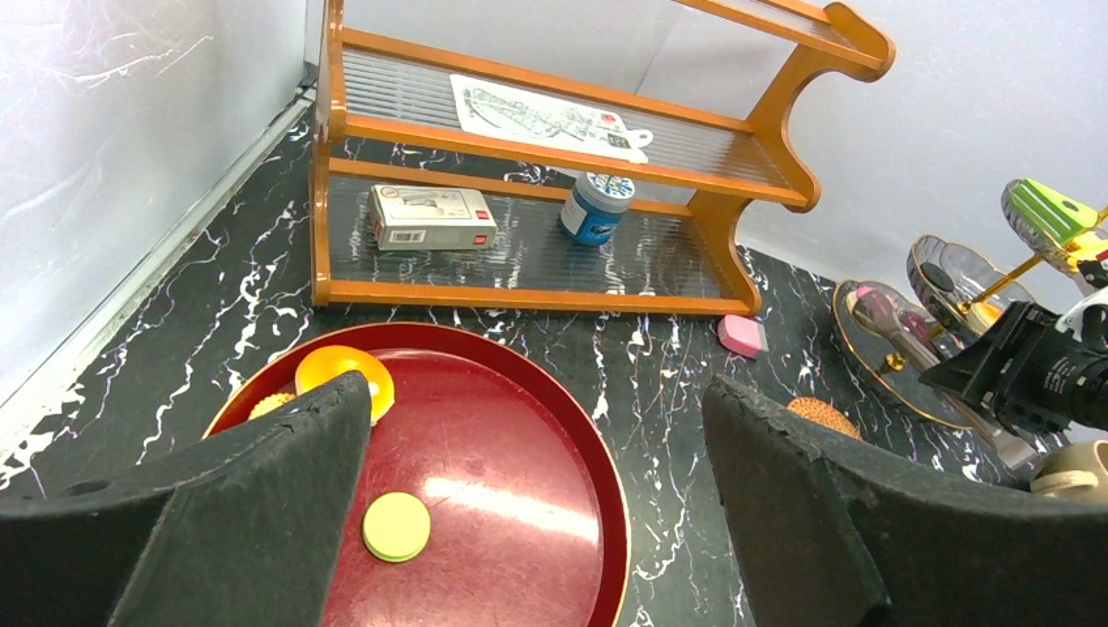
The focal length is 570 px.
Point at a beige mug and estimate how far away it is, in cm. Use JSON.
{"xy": [1072, 477], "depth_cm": 59.6}
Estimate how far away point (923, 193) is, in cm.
74.2
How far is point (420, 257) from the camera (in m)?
0.554
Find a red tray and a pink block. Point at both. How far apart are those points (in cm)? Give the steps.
Red tray: at (486, 443), depth ≈ 45.3 cm
Pink block: at (740, 332), depth ≈ 63.7 cm
Gap across the image ≈ 28.0 cm
Depth gap = 63.7 - 45.3 = 18.4 cm
Total distance = sqrt(gap across the image^2 + depth gap^2) = sqrt(28.0^2 + 18.4^2) = 33.5 cm
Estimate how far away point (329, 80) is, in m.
0.394
